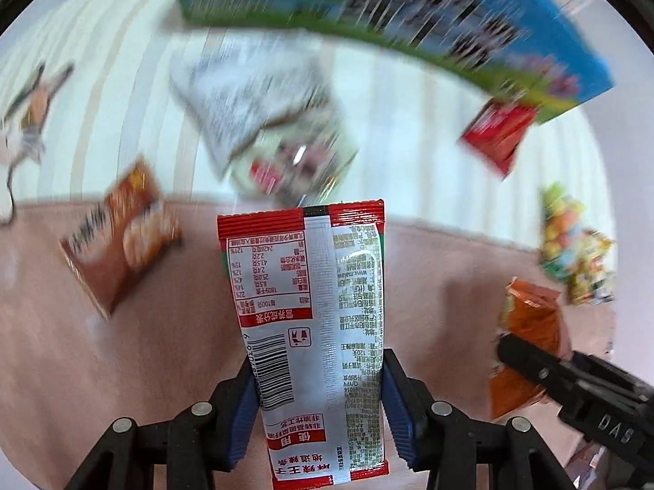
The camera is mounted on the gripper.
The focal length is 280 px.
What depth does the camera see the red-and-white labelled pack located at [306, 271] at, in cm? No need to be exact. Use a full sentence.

The estimated depth of the red-and-white labelled pack located at [306, 271] from the camera is 9 cm.

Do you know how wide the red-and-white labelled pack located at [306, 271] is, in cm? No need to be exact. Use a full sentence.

From the image, the width of the red-and-white labelled pack located at [306, 271] is estimated at 5 cm.

